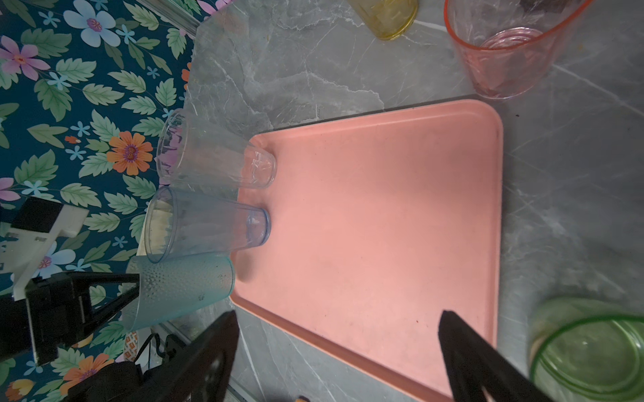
wrist cam up-down from the gripper's centerline to the short green tumbler at pixel column 588, row 351	down 8.0 cm
required lateral move for the short green tumbler at pixel column 588, row 351	right
jaw tips to the short green tumbler at pixel column 588, row 351 forward along the tool axis	3.8 cm
